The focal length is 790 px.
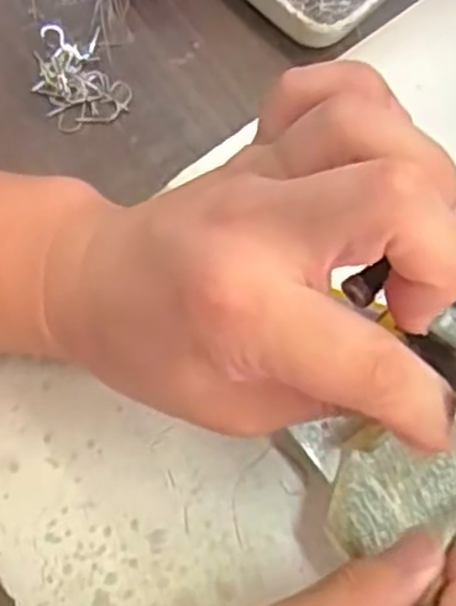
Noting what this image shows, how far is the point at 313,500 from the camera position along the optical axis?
0.344 m

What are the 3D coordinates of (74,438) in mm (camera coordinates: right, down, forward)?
(-64, 56, 338)

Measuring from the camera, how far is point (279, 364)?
8.39 inches

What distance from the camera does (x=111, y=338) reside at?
24.4cm

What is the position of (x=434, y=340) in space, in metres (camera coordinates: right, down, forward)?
(0.055, 0.009, 0.228)

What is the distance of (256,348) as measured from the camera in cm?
21.2

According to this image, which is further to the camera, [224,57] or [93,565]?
[224,57]

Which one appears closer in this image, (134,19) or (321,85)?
(321,85)

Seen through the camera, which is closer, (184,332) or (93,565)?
(184,332)

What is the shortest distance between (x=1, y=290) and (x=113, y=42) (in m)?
0.162

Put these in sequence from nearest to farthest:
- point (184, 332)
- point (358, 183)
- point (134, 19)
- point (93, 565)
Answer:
point (358, 183)
point (184, 332)
point (93, 565)
point (134, 19)

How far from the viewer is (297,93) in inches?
8.90

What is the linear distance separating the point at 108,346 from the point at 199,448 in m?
0.110

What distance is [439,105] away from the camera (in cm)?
37.6

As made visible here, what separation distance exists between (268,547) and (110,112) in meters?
0.199

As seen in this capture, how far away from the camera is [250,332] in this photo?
210 millimetres

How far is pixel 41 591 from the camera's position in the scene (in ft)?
1.078

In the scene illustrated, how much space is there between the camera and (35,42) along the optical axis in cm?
36.6

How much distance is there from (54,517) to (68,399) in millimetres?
46

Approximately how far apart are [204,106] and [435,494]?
0.623 feet

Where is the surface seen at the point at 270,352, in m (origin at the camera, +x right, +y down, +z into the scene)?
(0.010, 0.012, 0.212)

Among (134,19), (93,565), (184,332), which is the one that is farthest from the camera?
(134,19)

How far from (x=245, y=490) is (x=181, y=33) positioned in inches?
8.28
